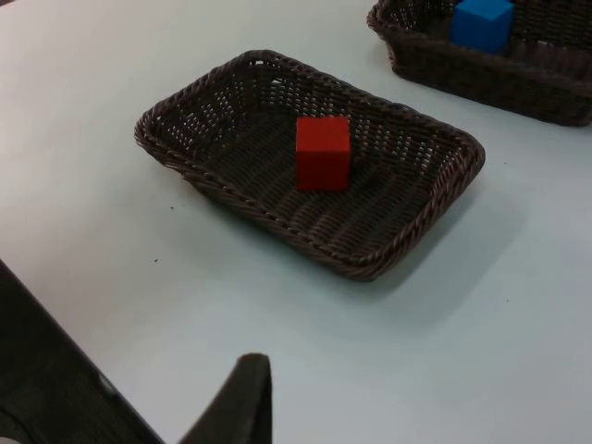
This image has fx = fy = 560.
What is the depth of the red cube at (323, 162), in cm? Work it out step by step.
True span ≈ 6.7 cm
Opposite edges: (323, 117), (323, 190)
Span in pixels = 190 − 117 = 73 px
Depth = focal length × true span / span in pixels = 560 × 6.7 / 73 = 51.4 cm
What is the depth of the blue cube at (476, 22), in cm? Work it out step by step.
True span ≈ 6.3 cm
Opposite edges: (454, 19), (509, 28)
Span in pixels = √((509 − 454)² + (28 − 19)²) = 56 px
Depth = focal length × true span / span in pixels = 560 × 6.3 / 56 = 63.0 cm
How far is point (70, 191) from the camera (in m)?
0.570
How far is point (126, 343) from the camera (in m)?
0.451
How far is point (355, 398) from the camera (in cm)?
41.1
